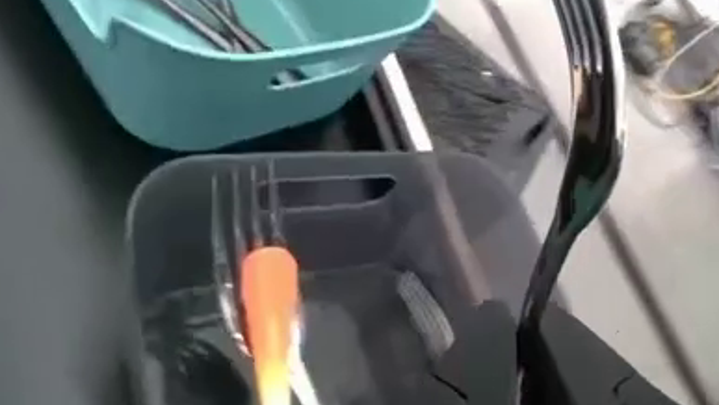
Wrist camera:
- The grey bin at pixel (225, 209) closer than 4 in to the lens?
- no
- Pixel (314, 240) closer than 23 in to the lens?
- yes
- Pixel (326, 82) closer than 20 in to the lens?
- yes
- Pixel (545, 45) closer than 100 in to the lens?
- yes
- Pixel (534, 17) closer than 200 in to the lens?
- yes
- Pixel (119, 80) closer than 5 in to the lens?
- no
